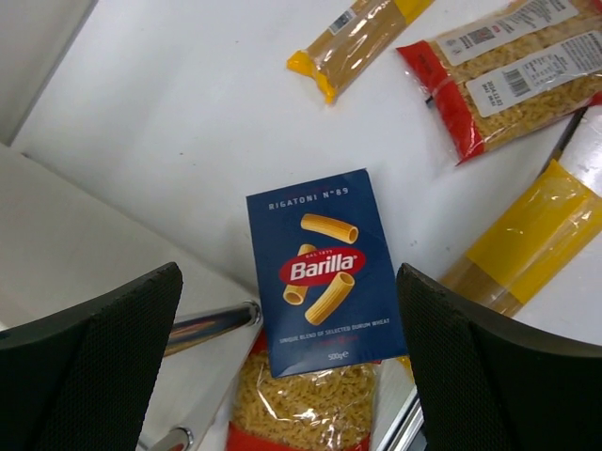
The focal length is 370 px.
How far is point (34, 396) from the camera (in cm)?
7.0
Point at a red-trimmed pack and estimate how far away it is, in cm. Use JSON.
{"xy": [502, 75], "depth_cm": 40.2}
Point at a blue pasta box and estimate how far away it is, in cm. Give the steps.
Pixel: (323, 258)
Edge pixels: (310, 181), (339, 365)
Span in the image = sqrt((339 - 310)^2 + (365 - 181)^2) = 186 px
True span: about 19.2 cm
Depth = focal length * true span / span in the image = 370 * 19.2 / 186 = 38.2 cm
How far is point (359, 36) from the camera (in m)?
0.464
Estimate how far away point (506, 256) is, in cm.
40.2
